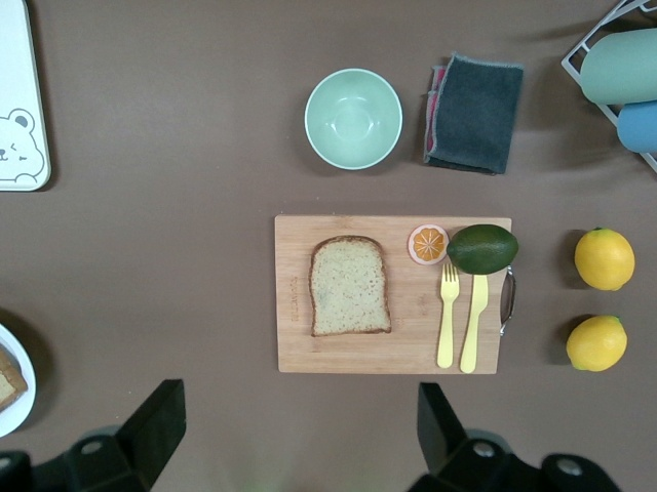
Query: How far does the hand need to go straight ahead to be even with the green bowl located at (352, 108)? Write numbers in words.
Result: Thirty-eight centimetres
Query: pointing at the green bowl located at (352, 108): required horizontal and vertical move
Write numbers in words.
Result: Right: four centimetres / up: twenty centimetres
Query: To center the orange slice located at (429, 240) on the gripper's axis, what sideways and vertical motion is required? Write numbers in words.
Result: Right: fifteen centimetres / up: two centimetres
